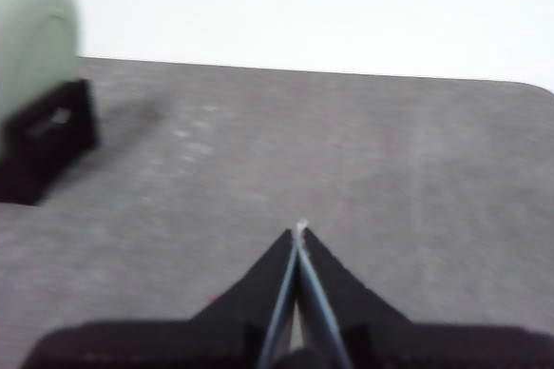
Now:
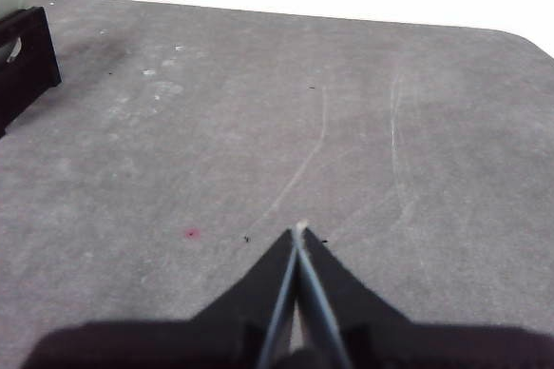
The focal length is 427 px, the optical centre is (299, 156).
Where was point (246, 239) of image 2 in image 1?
hidden
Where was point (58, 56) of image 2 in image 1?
[97, 120]
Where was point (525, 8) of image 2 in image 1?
[547, 60]
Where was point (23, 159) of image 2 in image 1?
[63, 222]
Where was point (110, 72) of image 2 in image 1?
[145, 135]
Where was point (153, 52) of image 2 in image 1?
[186, 114]
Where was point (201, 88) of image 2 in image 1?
[229, 149]
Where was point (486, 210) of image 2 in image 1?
[510, 275]
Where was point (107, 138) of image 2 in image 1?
[140, 200]
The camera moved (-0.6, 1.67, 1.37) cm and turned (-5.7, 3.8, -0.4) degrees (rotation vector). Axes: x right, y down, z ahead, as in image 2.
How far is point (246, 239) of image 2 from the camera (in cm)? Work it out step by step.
Match in image 1: hidden, so can't triangulate
Estimated depth ≈ 28.8 cm
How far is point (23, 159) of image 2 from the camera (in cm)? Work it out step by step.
Match in image 1: (63, 222)
Lens distortion: small
With the camera's turn undone = (63, 222) rotated by (5.7, -3.8, 0.4) degrees = (27, 179)
Parallax in y = 179 − 159 = 20 px
Pixels from centre = 179 − 156 = 23 px
Depth = (focal length × move down − pixels from centre × move ahead) / parallax = (427 × 1.67 − 23 × 1.37) / 20 = (713.09 − 31.51) / 20 = 681.58 / 20 = 34.1 cm
